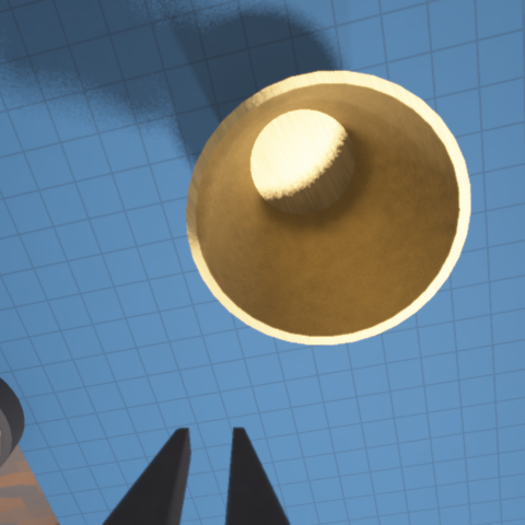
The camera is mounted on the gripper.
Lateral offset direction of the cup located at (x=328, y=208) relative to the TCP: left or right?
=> Right
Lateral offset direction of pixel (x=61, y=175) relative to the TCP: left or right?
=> Left
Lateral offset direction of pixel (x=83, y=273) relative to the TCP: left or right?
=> Left
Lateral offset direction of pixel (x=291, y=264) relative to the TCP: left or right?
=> Right
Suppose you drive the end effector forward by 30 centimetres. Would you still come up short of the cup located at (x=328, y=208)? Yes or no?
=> No
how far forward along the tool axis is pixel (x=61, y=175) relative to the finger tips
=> 18.3 centimetres
